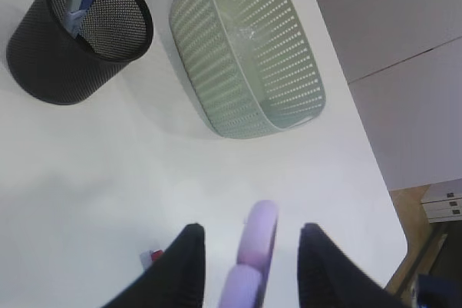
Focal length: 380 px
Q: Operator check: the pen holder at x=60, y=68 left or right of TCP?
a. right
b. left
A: b. left
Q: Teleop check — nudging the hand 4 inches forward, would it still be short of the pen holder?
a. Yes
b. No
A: a. Yes
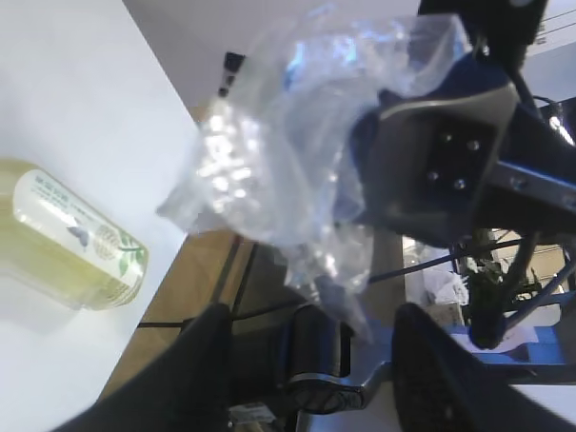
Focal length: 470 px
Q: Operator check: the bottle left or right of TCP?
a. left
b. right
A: a. left
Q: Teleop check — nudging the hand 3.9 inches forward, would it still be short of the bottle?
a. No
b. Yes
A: b. Yes
